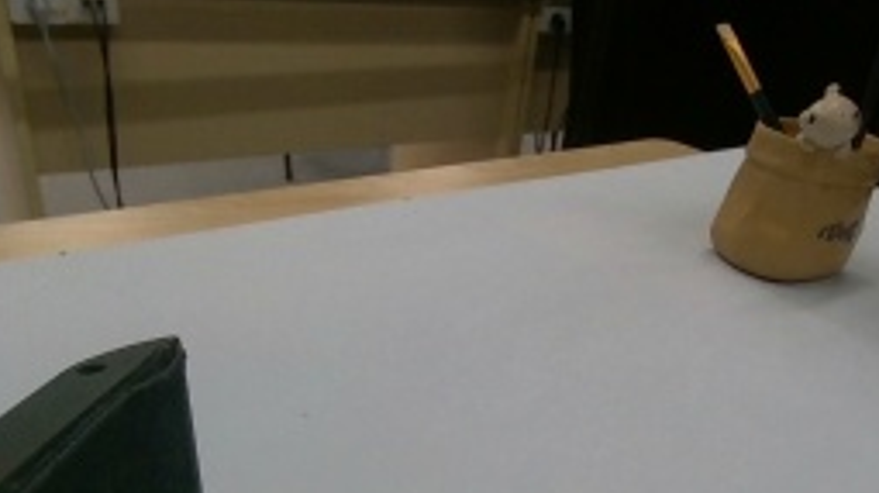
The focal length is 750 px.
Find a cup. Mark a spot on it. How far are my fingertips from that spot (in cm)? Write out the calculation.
Where the fingertips would meet: at (551, 368), depth ≈ 11.2 cm
Cup: at (794, 208), depth ≈ 40.4 cm
Ahead = object depth − fingertip depth = 40.4 − 11.2 = 29.2 cm
Right of the fingertips ≈ 15.7 cm
Down from the fingertips ≈ -8.1 cm
Distance = √(ahead² + right² + down²) = √(29.2² + 15.7² + (-8.1)²) = 34.1 cm
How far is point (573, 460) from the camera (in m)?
0.264
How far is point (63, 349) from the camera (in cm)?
28.6
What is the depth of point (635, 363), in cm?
32.9
